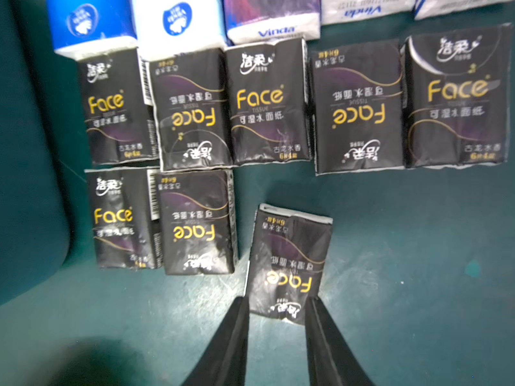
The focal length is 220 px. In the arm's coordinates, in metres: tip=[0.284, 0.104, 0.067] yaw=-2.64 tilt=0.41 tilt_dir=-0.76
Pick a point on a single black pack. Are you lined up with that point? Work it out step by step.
Single black pack: pixel (287, 264)
Going straight down, the gripper lands at: (277, 275)
Error right in the picture ~ 0.006 m
Error up in the picture ~ 0.007 m
Picture right, in the arm's axes = (cos(yaw), sin(yaw)) = (cos(-2.64), sin(-2.64)) = (-0.877, -0.481)
Picture up, in the arm's axes = (-sin(yaw), cos(yaw)) = (0.481, -0.877)
Move = error right * picture right + error up * picture up = 0.006 * (-0.877, -0.481) + 0.007 * (0.481, -0.877) = (-0.002, -0.009) m
Goal = tip + move = (0.284, 0.104) + (-0.002, -0.009) = (0.282, 0.095) m
Length of the move = sqrt((-0.002)**2 + (-0.009)**2) = 0.009 m
Lined up (within 0.02 m)? 0.009 < 0.02, so yes
